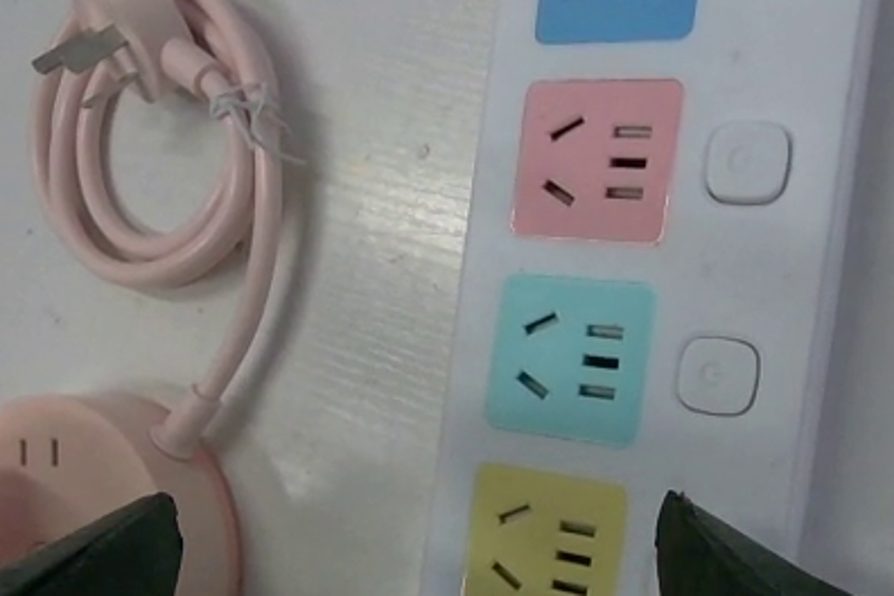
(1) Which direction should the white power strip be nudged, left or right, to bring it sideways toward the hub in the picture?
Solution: left
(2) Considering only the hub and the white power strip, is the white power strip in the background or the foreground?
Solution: the foreground
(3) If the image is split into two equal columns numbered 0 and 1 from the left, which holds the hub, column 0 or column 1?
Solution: column 0
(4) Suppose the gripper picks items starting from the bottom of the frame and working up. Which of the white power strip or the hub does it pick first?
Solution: the hub
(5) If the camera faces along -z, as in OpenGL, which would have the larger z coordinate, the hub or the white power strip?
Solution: the white power strip
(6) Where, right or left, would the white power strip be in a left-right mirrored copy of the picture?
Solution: left
